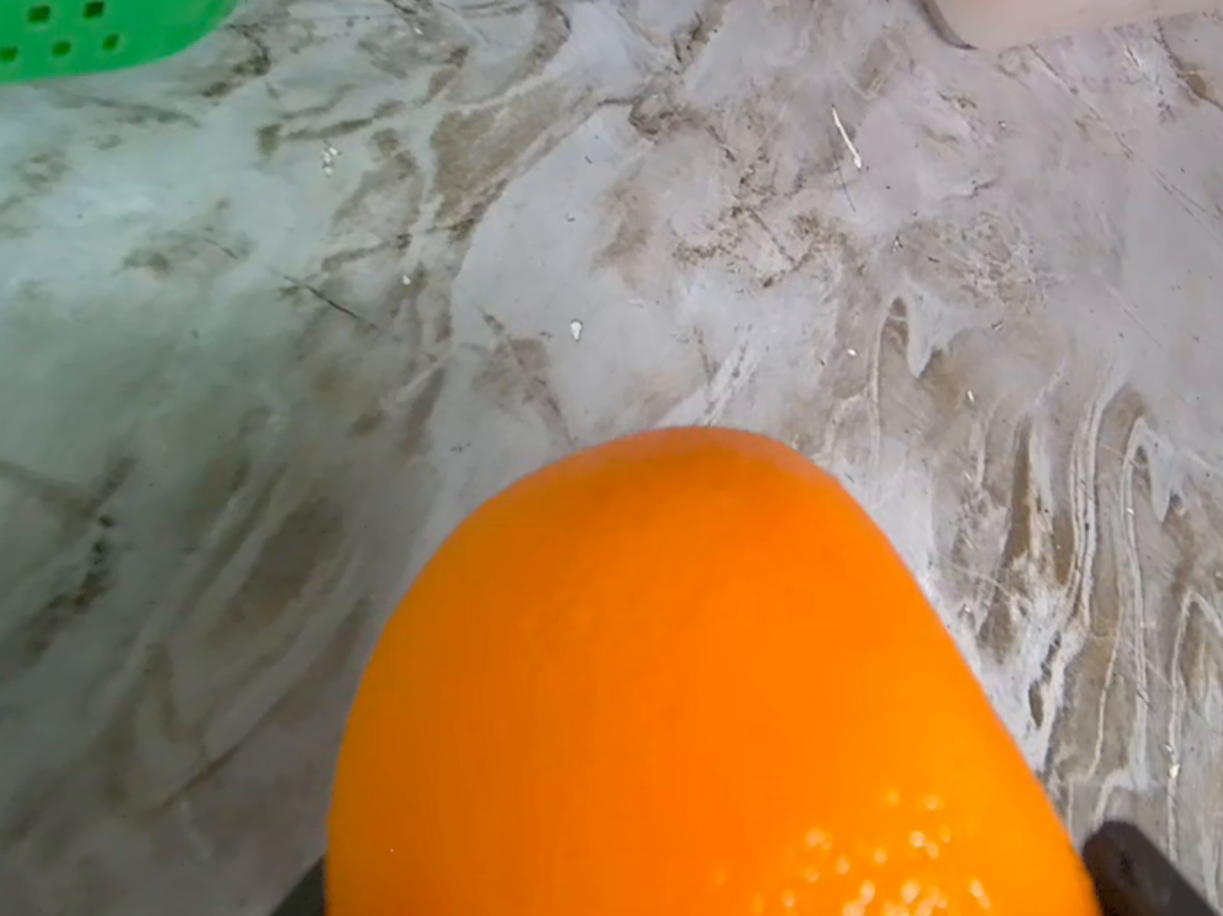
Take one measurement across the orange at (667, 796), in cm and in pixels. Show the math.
True span: about 5.7 cm
Opposite edges: (334, 796), (1044, 796)
Apparent span = 1044 - 334 = 710 px
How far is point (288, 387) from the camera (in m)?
0.172
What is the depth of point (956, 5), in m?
0.304
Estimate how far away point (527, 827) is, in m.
0.069
